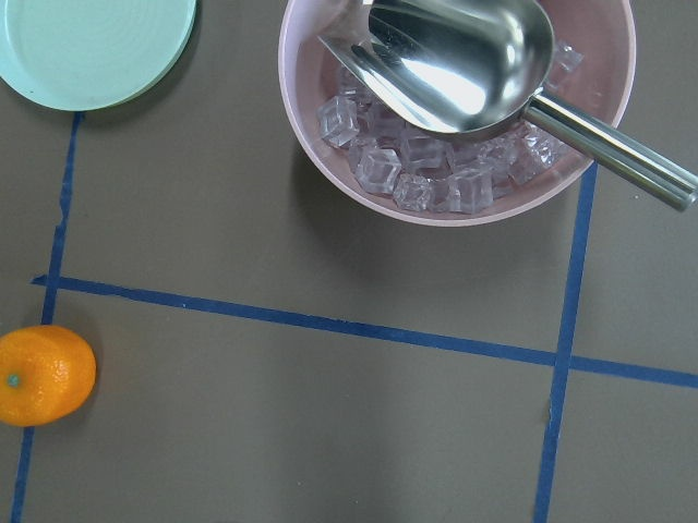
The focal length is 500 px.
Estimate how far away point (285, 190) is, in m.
0.395
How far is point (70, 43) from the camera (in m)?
0.414
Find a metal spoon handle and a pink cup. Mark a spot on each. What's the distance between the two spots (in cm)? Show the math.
Metal spoon handle: at (594, 138), depth ≈ 26.3 cm
Pink cup: at (597, 27), depth ≈ 30.9 cm
Difference across the image ≈ 8.3 cm
Depth difference = 30.9 − 26.3 = 4.6 cm
Distance = √(difference across the image² + depth difference²) = √(8.3² + 4.6²) = 9.5 cm
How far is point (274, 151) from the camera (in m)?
0.397
